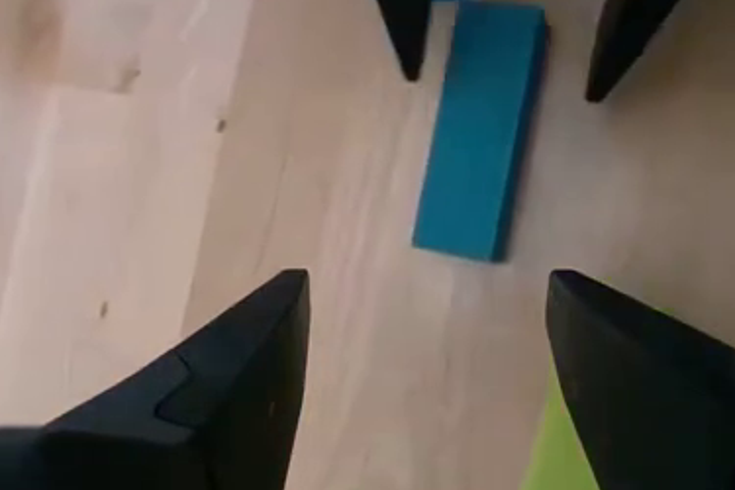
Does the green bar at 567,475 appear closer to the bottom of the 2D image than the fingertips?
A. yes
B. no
A
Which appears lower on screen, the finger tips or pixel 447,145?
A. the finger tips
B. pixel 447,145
A
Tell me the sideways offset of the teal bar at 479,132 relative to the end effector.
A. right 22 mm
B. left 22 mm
A
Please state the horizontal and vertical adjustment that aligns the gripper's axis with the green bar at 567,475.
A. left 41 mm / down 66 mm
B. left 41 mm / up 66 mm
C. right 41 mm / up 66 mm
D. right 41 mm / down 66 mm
D
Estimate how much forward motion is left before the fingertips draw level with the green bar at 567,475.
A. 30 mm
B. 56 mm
A
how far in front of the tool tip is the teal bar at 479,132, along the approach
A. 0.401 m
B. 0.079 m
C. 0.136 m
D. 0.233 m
B
